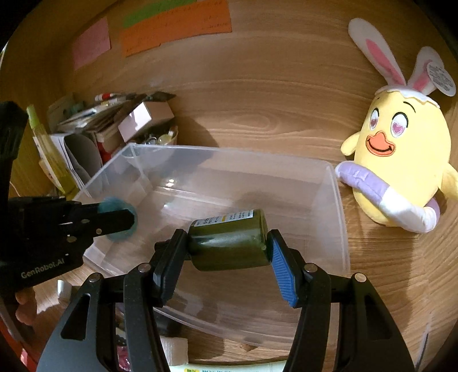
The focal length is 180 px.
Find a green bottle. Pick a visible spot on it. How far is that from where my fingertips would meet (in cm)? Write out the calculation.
Where the fingertips would meet: at (227, 239), depth ~ 12.9 cm
Green bottle: at (228, 242), depth ~ 10.6 cm
Ahead = object depth - fingertip depth = 10.6 - 12.9 = -2.3 cm
Right of the fingertips ~ 0.0 cm
Down from the fingertips ~ -0.4 cm
Distance = sqrt(ahead**2 + right**2 + down**2) = sqrt((-2.3)**2 + 0.0**2 + (-0.4)**2) = 2.3 cm
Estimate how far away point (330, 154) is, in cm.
26.7
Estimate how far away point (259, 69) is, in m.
0.211
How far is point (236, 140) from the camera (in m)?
0.302
